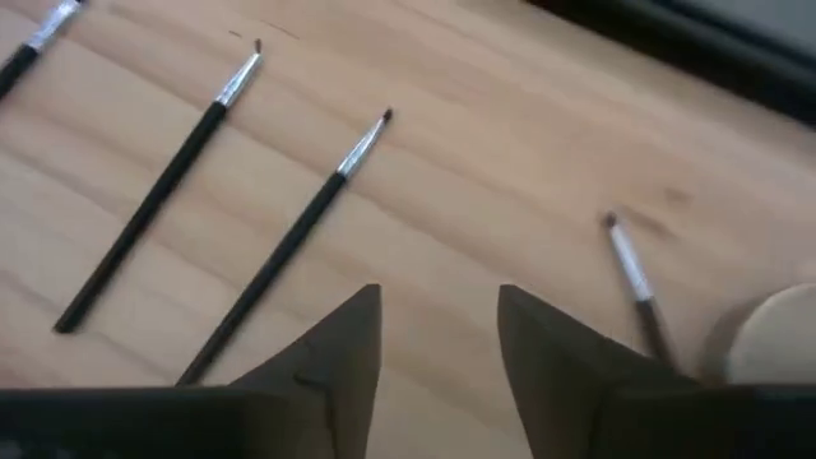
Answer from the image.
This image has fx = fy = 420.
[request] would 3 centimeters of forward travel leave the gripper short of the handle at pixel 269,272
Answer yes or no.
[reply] Yes
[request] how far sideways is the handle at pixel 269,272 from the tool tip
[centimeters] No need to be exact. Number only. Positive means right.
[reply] -6
